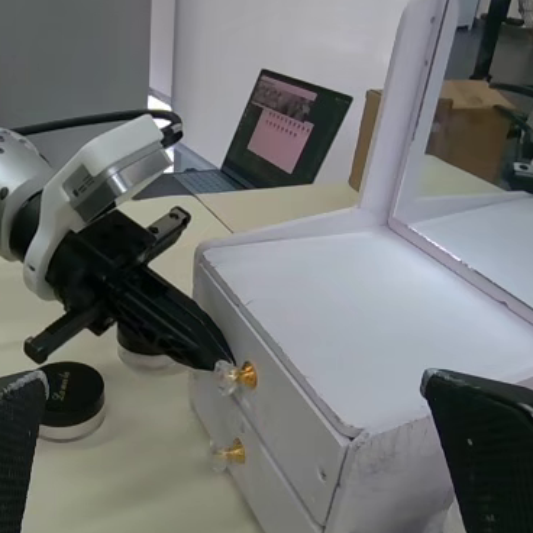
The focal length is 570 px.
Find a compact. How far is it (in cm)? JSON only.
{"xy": [76, 409], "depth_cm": 34.8}
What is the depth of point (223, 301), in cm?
29.4
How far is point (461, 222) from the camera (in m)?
0.345
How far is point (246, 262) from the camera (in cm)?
31.1
